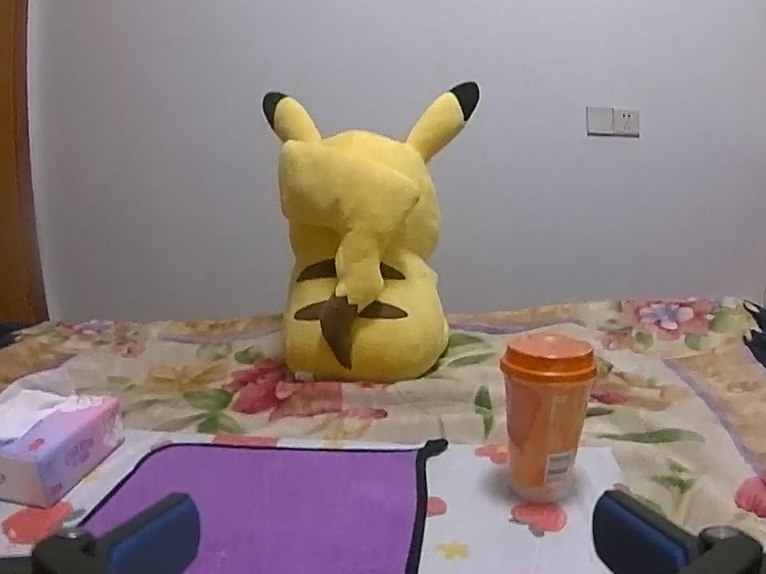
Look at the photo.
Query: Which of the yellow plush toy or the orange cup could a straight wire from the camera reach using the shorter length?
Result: The orange cup.
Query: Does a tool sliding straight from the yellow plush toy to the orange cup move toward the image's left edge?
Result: No.
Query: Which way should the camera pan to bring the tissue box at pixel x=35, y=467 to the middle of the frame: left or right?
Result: Left.
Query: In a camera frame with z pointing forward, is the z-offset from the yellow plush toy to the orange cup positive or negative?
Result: Negative.
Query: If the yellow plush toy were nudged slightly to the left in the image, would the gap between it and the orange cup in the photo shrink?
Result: No.
